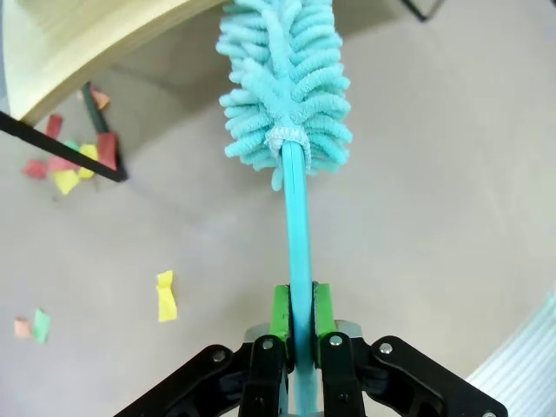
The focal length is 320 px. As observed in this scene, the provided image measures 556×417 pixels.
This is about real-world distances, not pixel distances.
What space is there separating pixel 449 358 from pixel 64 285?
1.398ft

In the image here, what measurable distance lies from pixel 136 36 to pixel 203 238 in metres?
0.190

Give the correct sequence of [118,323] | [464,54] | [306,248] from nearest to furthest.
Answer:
[306,248] < [118,323] < [464,54]

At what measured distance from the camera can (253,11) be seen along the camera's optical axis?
14.8cm

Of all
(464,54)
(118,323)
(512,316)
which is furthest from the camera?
(464,54)

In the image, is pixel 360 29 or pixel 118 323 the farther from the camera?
pixel 360 29

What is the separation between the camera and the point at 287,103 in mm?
139

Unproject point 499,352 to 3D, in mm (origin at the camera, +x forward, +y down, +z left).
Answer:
(292, 168, -264)

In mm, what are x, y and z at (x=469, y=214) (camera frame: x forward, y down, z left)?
(301, 0, -204)

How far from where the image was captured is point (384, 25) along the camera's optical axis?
1.039 ft

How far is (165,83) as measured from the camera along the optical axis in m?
0.301

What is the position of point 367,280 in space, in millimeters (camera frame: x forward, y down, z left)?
(291, 64, -83)

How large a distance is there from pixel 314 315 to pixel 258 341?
29 millimetres

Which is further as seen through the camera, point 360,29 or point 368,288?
point 360,29

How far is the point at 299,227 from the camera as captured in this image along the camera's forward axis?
134 millimetres

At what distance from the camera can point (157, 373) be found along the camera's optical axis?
273 millimetres

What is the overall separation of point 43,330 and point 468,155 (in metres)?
0.521

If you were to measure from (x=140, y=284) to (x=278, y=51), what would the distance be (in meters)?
0.246

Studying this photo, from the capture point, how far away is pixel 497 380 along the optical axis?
290 millimetres

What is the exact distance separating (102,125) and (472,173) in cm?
40.8

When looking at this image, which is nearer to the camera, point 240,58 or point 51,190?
point 240,58

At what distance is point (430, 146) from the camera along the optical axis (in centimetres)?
30.5

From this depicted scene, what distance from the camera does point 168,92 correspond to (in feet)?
0.983
